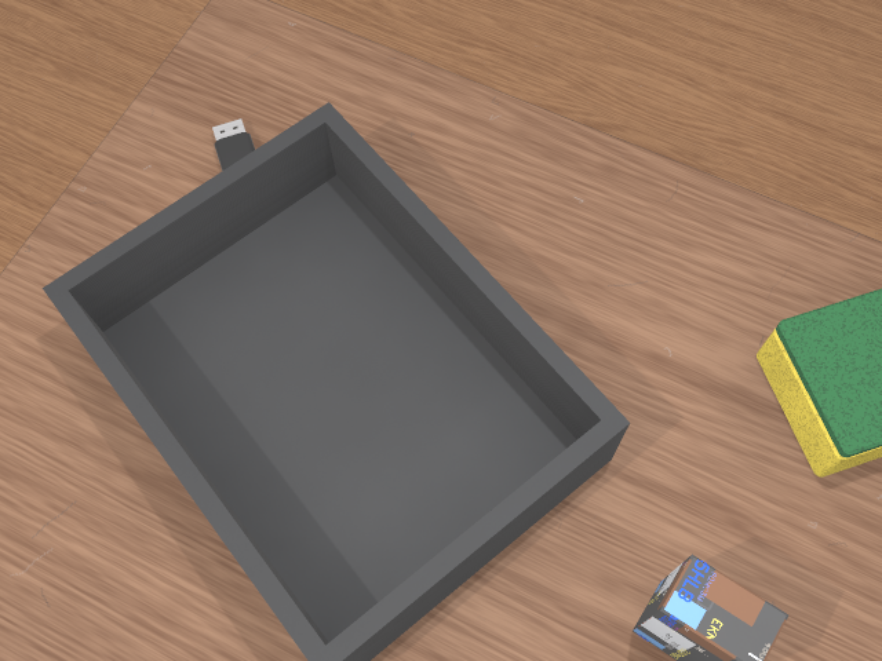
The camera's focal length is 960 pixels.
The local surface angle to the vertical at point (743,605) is 90 degrees.
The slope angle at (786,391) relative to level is 90 degrees.
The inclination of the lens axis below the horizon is 66 degrees.
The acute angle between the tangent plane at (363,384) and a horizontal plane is 0 degrees.
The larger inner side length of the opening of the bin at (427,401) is 6.6 inches.
